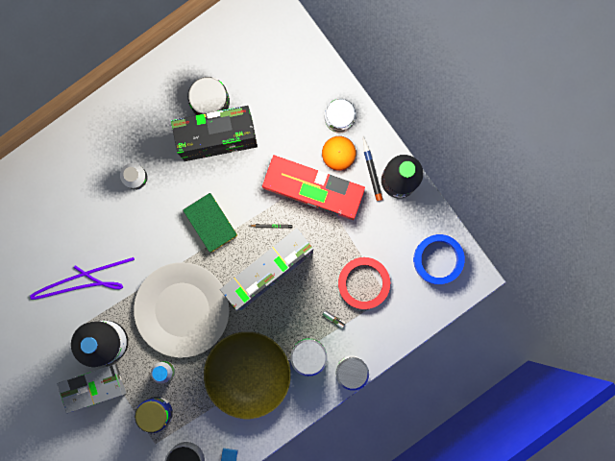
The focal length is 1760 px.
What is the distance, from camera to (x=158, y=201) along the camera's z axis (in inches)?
143.69

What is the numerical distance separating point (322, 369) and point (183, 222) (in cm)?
43.0

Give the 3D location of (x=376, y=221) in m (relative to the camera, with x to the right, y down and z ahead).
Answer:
(0.142, -0.019, 3.648)

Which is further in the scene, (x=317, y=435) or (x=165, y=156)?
(x=317, y=435)

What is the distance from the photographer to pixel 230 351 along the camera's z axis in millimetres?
3625

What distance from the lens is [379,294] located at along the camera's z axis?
3617 mm

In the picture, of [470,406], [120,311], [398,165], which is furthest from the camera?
[470,406]

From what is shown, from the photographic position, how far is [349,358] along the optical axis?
3.52m

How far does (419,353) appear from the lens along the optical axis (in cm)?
448.3

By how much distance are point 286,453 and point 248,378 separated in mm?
886

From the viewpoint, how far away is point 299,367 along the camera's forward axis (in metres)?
3.52

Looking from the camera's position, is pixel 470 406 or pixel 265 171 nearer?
pixel 265 171

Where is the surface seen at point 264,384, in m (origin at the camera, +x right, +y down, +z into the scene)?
(-0.088, 0.318, 3.629)

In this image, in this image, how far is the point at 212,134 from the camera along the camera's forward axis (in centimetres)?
344.0

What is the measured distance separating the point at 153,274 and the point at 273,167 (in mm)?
333

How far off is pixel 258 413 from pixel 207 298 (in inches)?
10.25

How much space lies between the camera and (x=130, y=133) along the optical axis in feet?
11.99

